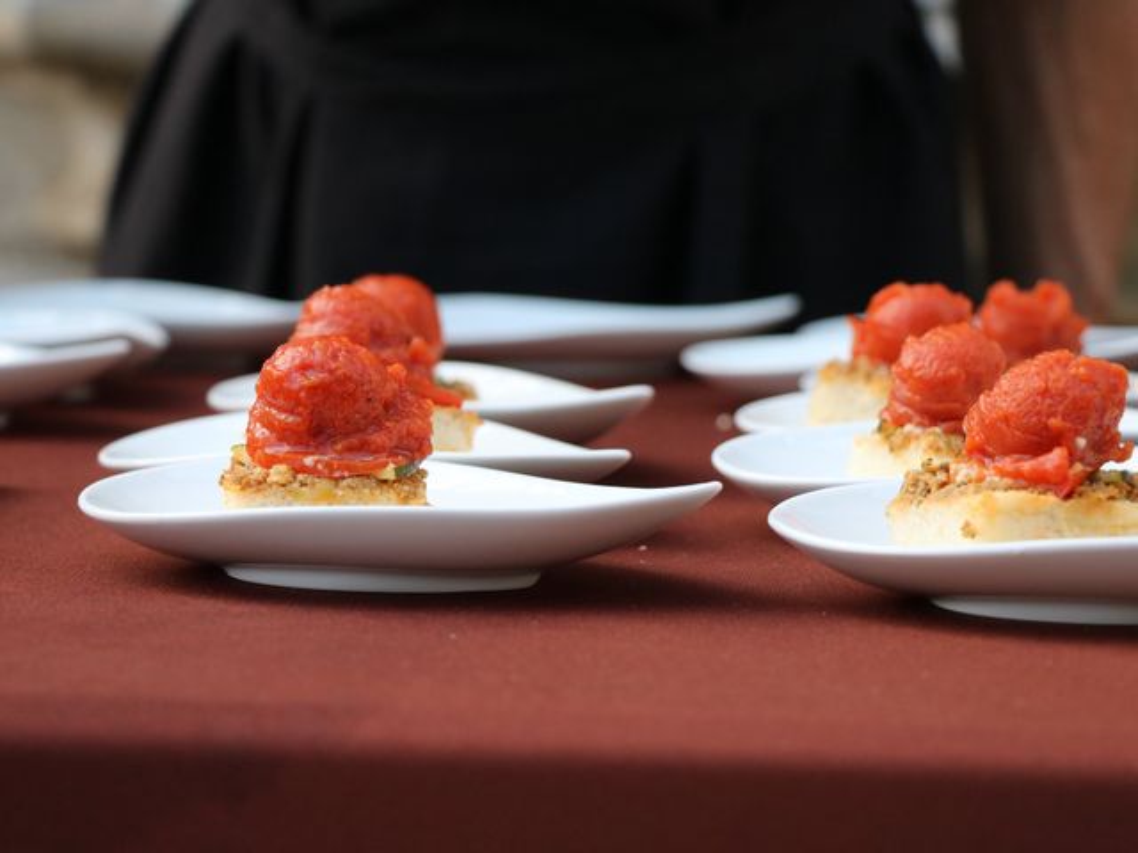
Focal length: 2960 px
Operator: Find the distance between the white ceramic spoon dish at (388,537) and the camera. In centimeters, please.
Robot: 76.4 centimeters
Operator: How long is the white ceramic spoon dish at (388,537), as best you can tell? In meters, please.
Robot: 0.165 meters
